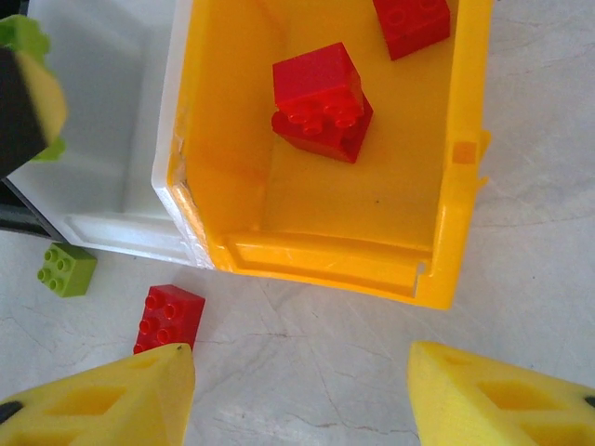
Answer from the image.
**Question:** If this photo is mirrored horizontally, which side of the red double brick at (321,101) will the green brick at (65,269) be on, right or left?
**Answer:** right

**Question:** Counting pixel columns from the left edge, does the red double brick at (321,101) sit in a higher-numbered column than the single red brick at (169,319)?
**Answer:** yes

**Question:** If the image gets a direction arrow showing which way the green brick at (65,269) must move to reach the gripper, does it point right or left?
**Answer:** right

